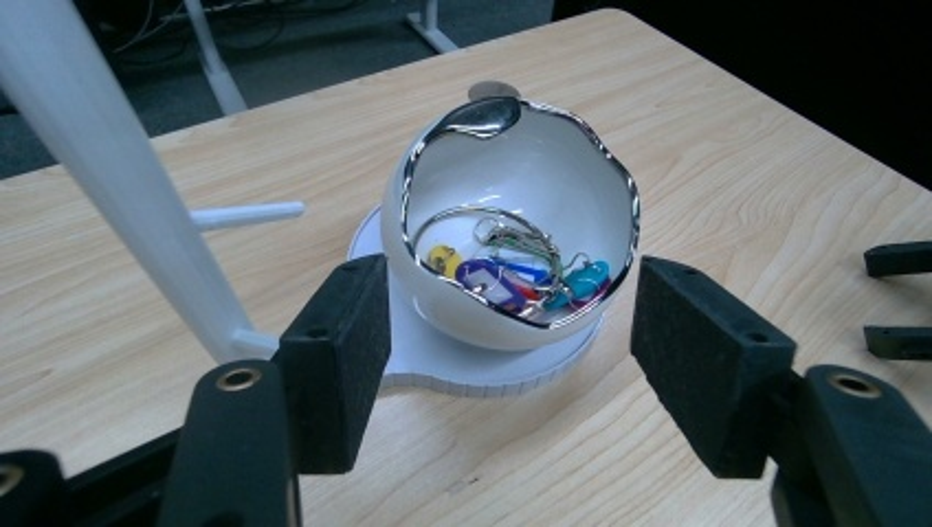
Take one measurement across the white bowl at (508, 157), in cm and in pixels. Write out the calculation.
Physical size ≈ 13.6 cm
Edge pixels: (453, 336), (565, 112)
Apparent size = √((565 - 453)² + (336 - 112)²) = 250 px
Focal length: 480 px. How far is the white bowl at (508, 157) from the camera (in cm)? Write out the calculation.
Distance = focal length × physical size / apparent size = 480 × 13.6 / 250 = 26.1 cm
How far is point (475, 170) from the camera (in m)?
0.287
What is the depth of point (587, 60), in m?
0.497
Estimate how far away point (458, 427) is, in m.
0.257
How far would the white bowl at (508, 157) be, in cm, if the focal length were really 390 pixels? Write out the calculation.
Distance = focal length × physical size / apparent size = 390 × 13.6 / 250 = 21.2 cm
